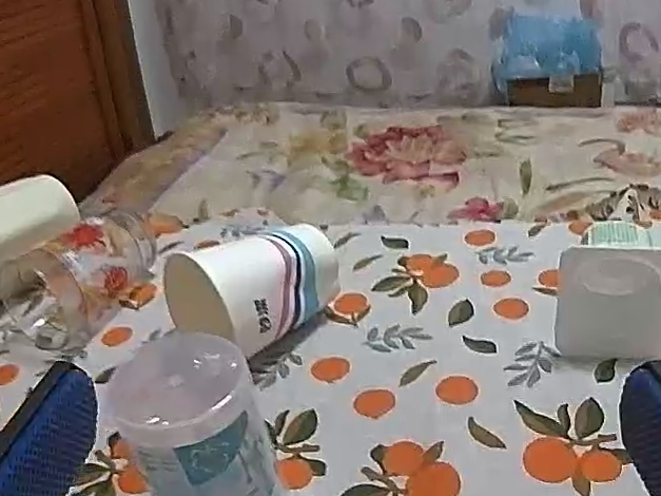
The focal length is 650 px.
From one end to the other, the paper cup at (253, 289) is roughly 10.0 cm.
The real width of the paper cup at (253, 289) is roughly 5.9 cm.
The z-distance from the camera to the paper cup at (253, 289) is 33.4 cm.
